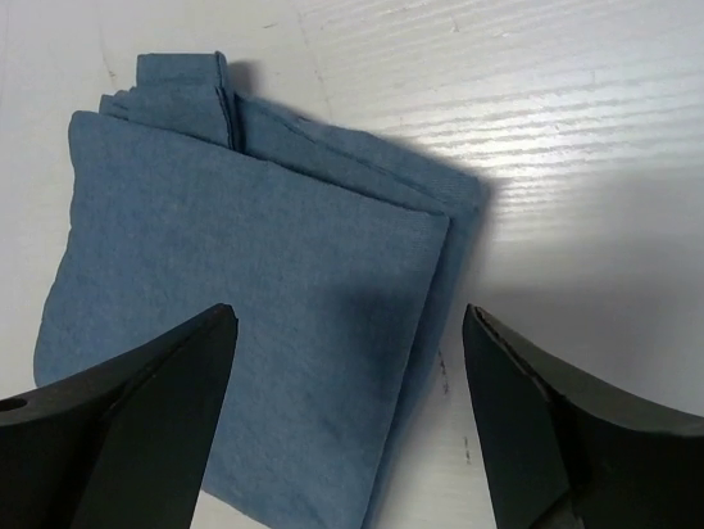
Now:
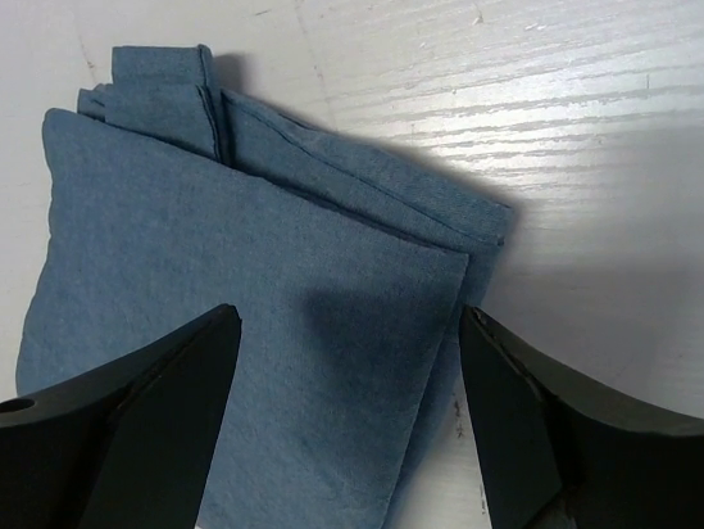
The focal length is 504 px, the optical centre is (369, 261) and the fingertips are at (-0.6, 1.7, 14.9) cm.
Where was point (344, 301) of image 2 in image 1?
[344, 264]
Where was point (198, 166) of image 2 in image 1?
[215, 153]
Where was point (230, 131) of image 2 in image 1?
[241, 127]
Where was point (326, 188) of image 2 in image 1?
[327, 170]
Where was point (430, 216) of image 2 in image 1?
[416, 189]
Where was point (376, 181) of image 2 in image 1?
[370, 161]
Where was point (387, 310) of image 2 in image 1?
[381, 267]
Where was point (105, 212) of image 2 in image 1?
[127, 200]
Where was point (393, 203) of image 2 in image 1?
[385, 180]
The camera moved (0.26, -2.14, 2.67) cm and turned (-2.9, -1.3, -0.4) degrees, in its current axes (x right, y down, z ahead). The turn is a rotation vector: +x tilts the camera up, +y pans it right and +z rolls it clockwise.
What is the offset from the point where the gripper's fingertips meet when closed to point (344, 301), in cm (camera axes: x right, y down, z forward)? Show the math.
Same point in image 1: (344, 264)
Lens distortion: small
Without the rotation = (344, 264) rotated by (2.9, 1.3, 0.4) degrees = (356, 238)
Disparity in y = 238 - 301 = -63 px
Pixels from centre = 238 - 261 = -23 px
Depth = (focal length · move down - pixels from centre · move ahead) / disparity = (504 · (-2.14) - (-23) · 2.67) / (-63) = (-1078.56 - (-61.41)) / (-63) = -1017.15 / (-63) = 16.1 cm
Right of the camera = (x - centre x) · depth / focal length = (344 - 369) · 16.1 / 504 = -0.8 cm
Down from the camera = (y - centre y) · depth / focal length = (301 - 261) · 16.1 / 504 = 1.3 cm
Offset = (right, down, depth) - fingertips = (-0.8, 1.3, 16.1) - (-0.6, 1.7, 14.9) = (-0.2, -0.4, 1.2) cm
Would closing now pinch that exact spot? maybe
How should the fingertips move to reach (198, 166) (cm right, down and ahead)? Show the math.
Same point in image 1: (215, 153)
Lens distortion: small
Without the rotation = (215, 153) rotated by (2.9, 1.3, 0.4) degrees = (226, 126)
Disparity in y = 126 - 166 = -40 px
Pixels from centre = 126 - 261 = -135 px
Depth = (focal length · move down - pixels from centre · move ahead) / disparity = (504 · (-2.14) - (-135) · 2.67) / (-40) = (-1078.56 - (-360.45)) / (-40) = -718.11 / (-40) = 18.0 cm
Right of the camera = (x - centre x) · depth / focal length = (198 - 369) · 18.0 / 504 = -6.1 cm
Down from the camera = (y - centre y) · depth / focal length = (166 - 261) · 18.0 / 504 = -3.4 cm
Offset = (right, down, depth) - fingertips = (-6.1, -3.4, 18.0) - (-0.6, 1.7, 14.9) = (-5.5, -5.1, 3.1) cm
Would closing now pinch that exact spot? no
